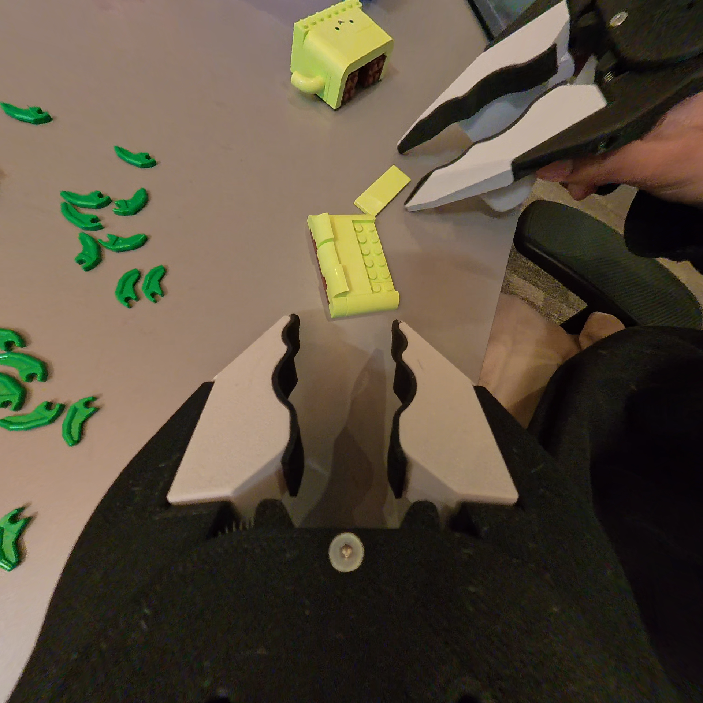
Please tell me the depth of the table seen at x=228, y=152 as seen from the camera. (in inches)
6.9

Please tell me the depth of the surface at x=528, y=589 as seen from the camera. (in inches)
1.8

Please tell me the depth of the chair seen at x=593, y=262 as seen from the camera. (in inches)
10.9

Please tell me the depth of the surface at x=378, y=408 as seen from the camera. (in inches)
6.2

